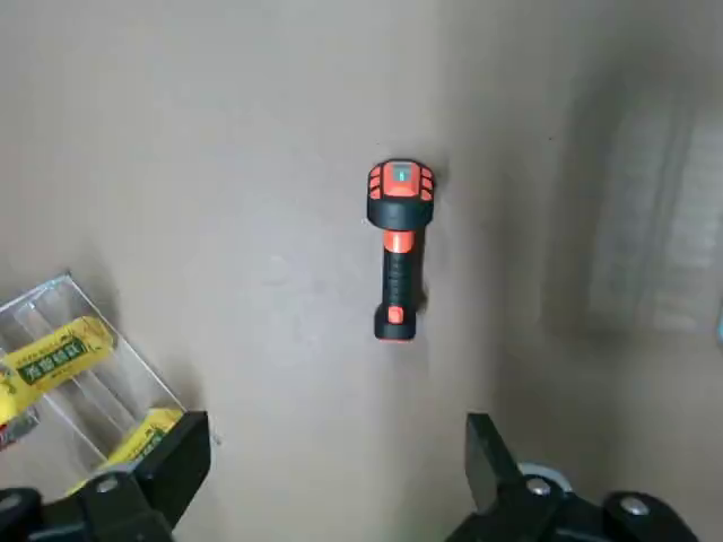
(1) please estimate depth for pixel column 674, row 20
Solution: It's about 45.1 cm away.
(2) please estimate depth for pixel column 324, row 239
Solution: It's about 53.4 cm away.
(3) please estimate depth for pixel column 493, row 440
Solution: It's about 13.6 cm away.
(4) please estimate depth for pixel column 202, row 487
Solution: It's about 63.8 cm away.
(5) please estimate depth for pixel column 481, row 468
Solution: It's about 13.1 cm away.
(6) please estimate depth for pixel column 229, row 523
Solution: It's about 64.8 cm away.
